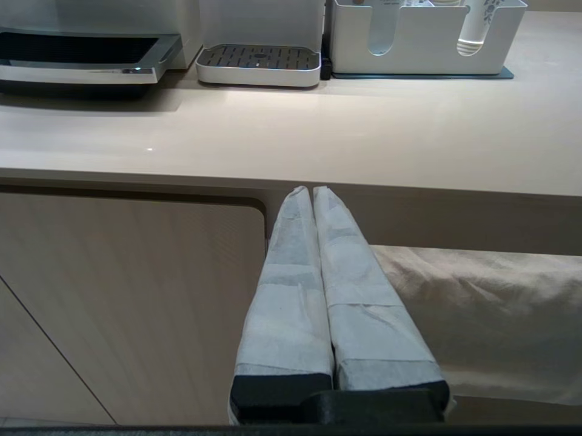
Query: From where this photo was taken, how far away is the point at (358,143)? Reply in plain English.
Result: From the lens, the point at (358,143) is about 20 inches away.
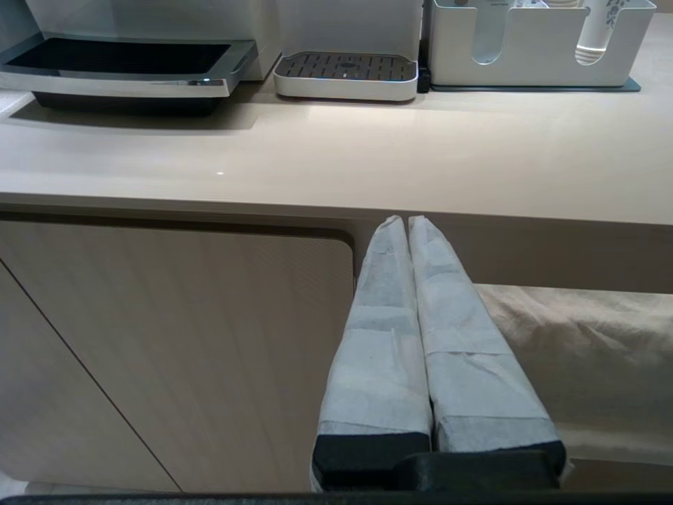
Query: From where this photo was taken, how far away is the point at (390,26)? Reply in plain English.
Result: From the lens, the point at (390,26) is about 24 inches away.
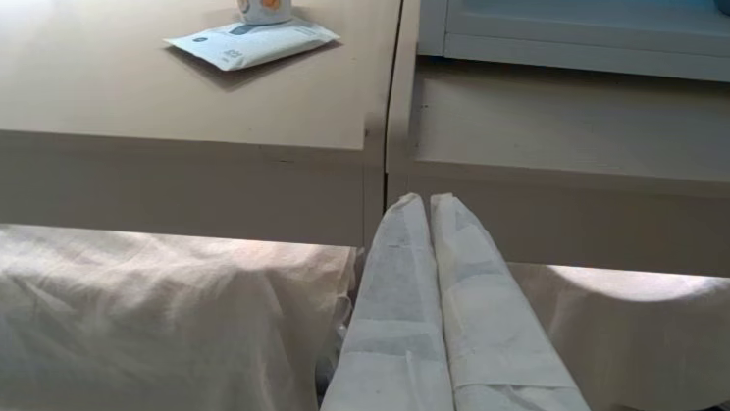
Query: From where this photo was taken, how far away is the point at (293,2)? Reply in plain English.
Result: From the lens, the point at (293,2) is about 25 inches away.
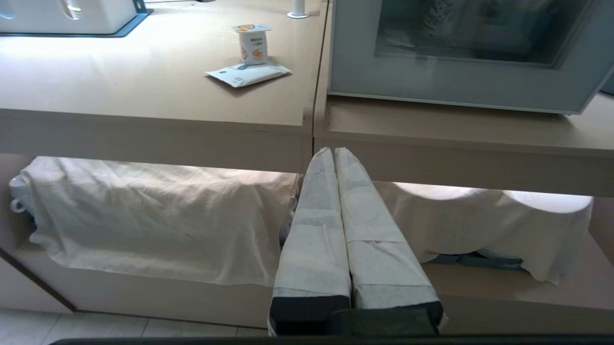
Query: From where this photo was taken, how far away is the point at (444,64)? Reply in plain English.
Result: From the lens, the point at (444,64) is about 18 inches away.
